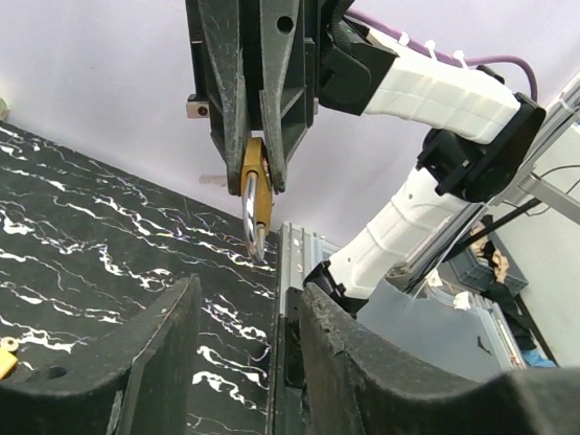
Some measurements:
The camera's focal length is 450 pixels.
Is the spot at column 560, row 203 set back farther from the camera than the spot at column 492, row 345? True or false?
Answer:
False.
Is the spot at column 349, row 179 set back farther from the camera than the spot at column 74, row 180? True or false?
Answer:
True.
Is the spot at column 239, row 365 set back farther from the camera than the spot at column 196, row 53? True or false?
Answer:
True.
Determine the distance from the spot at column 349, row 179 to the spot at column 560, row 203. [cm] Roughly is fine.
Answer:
It comes to 38 cm.
